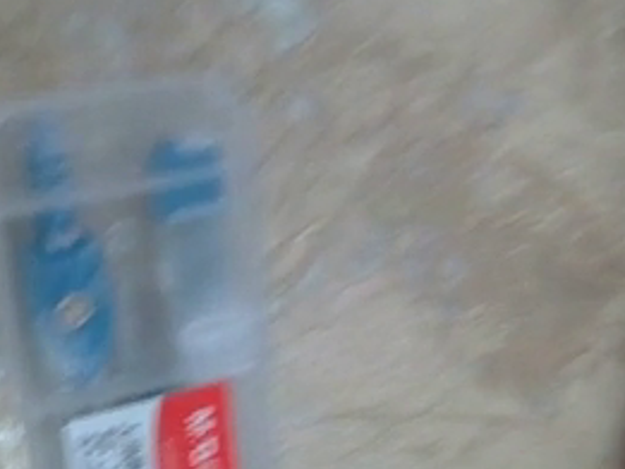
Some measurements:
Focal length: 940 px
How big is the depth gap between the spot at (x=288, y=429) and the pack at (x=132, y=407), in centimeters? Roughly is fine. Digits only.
3

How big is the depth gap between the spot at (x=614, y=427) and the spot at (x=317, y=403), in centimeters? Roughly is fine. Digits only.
4

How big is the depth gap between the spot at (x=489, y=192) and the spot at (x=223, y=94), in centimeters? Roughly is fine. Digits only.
3

